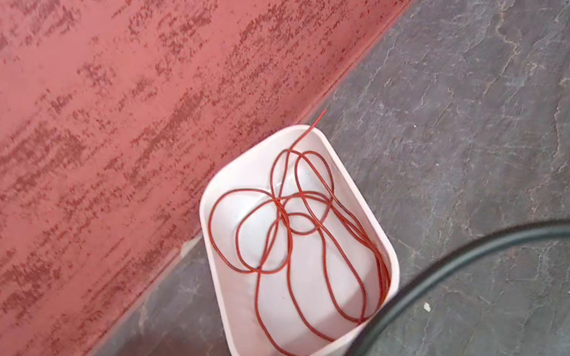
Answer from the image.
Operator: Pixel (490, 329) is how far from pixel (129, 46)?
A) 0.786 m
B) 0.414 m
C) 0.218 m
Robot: B
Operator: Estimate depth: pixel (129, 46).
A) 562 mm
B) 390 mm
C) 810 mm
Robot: B
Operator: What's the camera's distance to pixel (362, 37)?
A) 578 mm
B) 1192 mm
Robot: A
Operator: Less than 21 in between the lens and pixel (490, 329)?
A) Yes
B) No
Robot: A
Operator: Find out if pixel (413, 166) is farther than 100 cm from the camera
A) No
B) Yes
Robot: A
